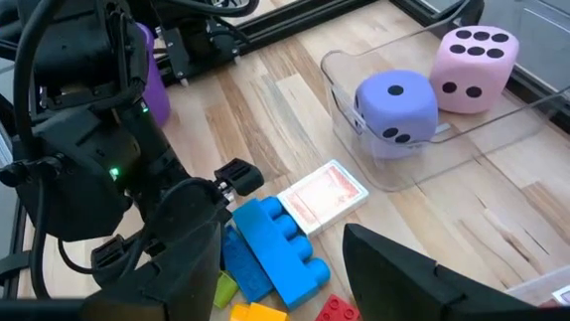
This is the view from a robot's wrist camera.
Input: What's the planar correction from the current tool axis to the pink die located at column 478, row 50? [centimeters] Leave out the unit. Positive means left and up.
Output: (-25.4, 6.6)
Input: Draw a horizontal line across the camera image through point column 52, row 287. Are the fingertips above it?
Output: yes
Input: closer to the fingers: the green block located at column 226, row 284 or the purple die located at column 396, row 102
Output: green block
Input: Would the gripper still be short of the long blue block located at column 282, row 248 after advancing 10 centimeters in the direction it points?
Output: yes
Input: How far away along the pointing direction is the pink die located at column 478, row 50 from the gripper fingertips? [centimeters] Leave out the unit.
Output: 31.1
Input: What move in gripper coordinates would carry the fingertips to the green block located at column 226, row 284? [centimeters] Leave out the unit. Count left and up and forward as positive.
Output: (3.9, -17.7, 19.6)
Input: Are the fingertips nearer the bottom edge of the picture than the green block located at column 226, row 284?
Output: no
